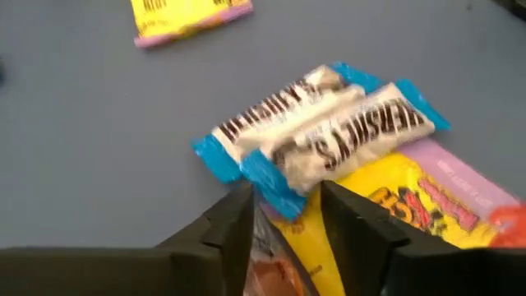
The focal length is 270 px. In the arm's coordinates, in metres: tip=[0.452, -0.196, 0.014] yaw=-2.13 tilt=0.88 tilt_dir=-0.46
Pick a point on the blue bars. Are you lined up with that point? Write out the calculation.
Blue bars: pixel (320, 136)
Going straight down, the gripper lands at: (289, 197)
Offset right in the image ~ 0.015 m
Offset up in the image ~ 0.025 m
Image right, in the arm's axes = (cos(yaw), sin(yaw)) = (cos(-2.13), sin(-2.13)) = (-0.531, -0.848)
Image up, in the arm's axes = (-sin(yaw), cos(yaw)) = (0.848, -0.531)
Move = offset right * image right + offset up * image up = 0.015 * (-0.531, -0.848) + 0.025 * (0.848, -0.531) = (0.013, -0.026) m
New position = tip + move = (0.452, -0.196) + (0.013, -0.026) = (0.465, -0.222) m
Length of the move = sqrt(0.013**2 + (-0.026)**2) = 0.029 m
Lined up (within 0.02 m)? 0.029 >= 0.02, so no
